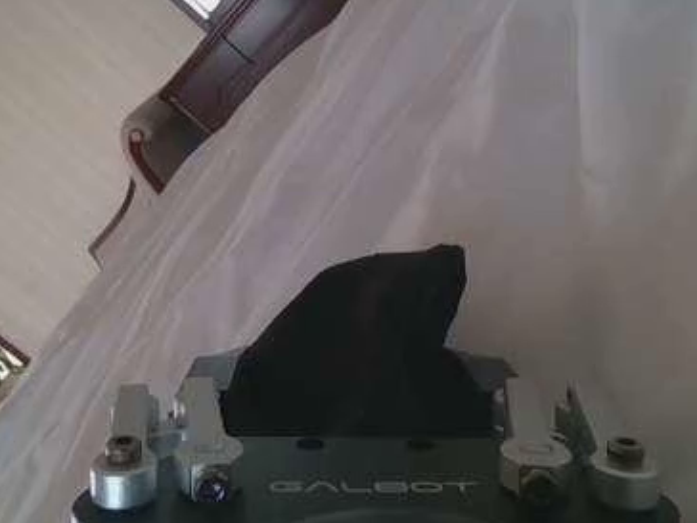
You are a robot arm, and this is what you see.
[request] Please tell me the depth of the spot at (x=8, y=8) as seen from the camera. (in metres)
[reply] Roughly 3.53 meters.
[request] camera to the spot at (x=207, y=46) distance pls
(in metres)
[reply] Roughly 3.09 meters.
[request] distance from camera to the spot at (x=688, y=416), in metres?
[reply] Roughly 0.14 meters.
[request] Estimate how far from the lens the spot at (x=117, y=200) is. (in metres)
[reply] Roughly 3.98 meters.
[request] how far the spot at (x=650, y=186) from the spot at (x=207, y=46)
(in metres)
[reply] Roughly 3.11 meters.
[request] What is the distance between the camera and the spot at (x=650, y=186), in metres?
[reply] Roughly 0.19 meters.
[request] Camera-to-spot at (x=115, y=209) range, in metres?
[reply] Roughly 4.01 meters.
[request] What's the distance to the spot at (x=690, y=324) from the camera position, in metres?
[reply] Roughly 0.15 meters.
